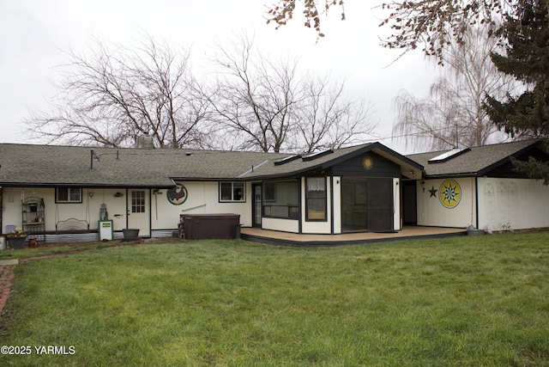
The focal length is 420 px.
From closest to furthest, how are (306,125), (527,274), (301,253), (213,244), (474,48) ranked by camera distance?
(527,274) < (301,253) < (213,244) < (474,48) < (306,125)

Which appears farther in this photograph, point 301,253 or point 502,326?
point 301,253

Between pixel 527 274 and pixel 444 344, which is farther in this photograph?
pixel 527 274

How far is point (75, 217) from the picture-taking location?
1397 centimetres

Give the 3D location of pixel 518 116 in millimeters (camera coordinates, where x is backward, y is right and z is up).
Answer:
(-13414, 7852, 2153)

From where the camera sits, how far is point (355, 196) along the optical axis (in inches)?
532

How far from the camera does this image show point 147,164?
16078 millimetres

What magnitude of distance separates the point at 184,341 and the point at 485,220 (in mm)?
12725

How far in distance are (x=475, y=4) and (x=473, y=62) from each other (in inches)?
813

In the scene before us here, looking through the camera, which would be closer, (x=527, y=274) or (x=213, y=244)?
(x=527, y=274)

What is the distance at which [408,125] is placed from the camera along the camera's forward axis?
81.0ft

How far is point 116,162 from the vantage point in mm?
15859

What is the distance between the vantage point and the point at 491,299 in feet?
17.3

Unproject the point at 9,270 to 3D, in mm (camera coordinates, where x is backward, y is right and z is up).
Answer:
(-8008, -5083, -1664)

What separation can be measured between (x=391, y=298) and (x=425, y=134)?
2114cm

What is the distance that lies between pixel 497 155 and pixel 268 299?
12.1 meters

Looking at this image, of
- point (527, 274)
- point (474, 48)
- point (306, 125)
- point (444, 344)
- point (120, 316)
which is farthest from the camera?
point (306, 125)

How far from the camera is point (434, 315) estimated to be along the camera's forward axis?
4.63m

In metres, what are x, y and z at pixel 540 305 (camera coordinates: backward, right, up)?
(-4.88, 3.12, -1.43)

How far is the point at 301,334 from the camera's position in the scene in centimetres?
413

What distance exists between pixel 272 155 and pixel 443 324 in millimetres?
15423

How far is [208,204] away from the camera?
1592cm

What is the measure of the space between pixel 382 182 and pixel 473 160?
12.3 ft
